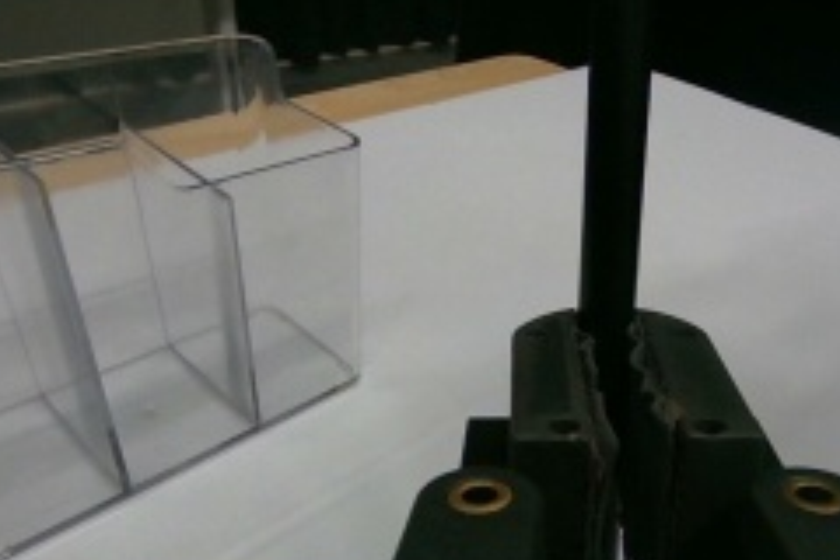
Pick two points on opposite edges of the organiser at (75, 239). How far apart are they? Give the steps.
True size: about 12.0 cm
Opposite edges: (55, 60), (110, 501)
Apparent size = sqrt((110 - 55)^2 + (501 - 60)^2) = 444 px
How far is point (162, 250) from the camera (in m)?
0.18
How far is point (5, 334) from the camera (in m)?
0.17
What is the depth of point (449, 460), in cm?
23.9
